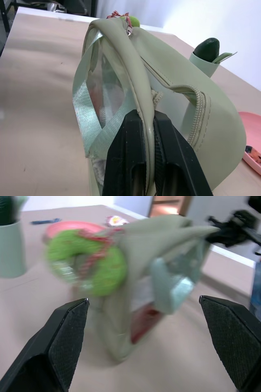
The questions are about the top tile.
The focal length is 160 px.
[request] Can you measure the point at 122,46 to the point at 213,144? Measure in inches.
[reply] Somewhere around 3 inches.
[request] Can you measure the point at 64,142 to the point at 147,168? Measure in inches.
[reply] Somewhere around 7 inches.
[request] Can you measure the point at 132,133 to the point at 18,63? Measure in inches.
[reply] Somewhere around 15 inches.
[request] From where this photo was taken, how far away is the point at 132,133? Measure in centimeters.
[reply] Close to 7 centimeters.
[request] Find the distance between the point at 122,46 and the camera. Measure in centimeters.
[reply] It's roughly 11 centimeters from the lens.
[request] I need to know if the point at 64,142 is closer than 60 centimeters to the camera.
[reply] yes
